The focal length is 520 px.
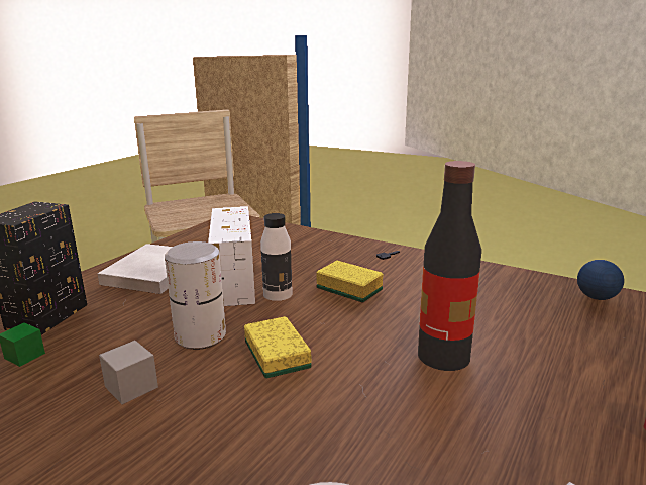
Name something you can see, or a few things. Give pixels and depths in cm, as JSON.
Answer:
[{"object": "box", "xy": [234, 254], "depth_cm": 72.5}, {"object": "cube", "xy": [21, 344], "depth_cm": 60.3}]

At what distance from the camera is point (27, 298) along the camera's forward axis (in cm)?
65.0

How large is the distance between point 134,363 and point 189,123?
1906 mm

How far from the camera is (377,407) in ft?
1.786

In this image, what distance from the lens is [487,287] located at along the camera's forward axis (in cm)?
80.8

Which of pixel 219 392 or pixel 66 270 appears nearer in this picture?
pixel 219 392

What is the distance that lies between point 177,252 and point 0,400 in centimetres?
24.9

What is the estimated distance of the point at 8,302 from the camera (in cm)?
66.3

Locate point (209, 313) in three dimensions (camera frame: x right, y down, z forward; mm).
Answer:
(-139, 87, 630)

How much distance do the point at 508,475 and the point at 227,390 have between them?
28.6 cm

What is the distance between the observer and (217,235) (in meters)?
0.739

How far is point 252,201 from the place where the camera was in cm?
256.4

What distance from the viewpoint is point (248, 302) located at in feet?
2.475

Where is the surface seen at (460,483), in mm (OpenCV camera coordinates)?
(116, 204, 453)

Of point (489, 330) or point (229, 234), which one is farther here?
point (229, 234)

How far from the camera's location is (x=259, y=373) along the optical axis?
1.963 feet

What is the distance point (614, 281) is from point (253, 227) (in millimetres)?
637

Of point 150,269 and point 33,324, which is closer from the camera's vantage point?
point 33,324
